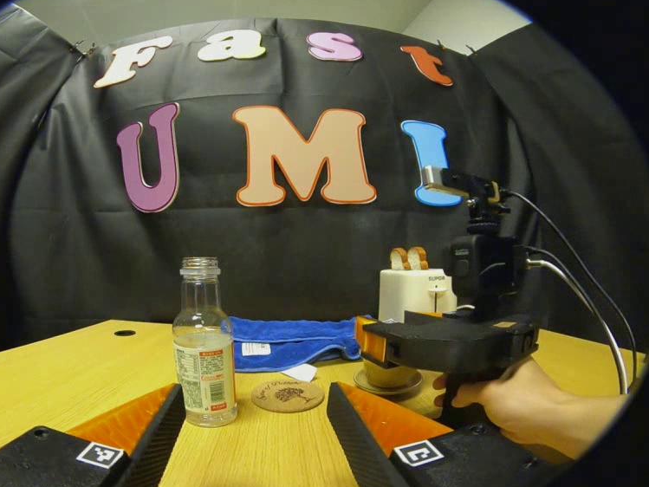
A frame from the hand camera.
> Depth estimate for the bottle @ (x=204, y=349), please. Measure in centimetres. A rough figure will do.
21
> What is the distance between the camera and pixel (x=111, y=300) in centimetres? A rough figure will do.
59
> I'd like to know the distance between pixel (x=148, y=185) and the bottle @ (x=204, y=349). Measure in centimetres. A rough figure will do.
62
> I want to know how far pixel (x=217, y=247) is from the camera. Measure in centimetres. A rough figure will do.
64
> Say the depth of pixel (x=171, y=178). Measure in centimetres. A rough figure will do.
61
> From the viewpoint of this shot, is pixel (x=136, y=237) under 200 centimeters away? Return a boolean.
true
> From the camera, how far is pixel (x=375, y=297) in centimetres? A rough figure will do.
68
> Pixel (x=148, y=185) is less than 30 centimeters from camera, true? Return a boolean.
false
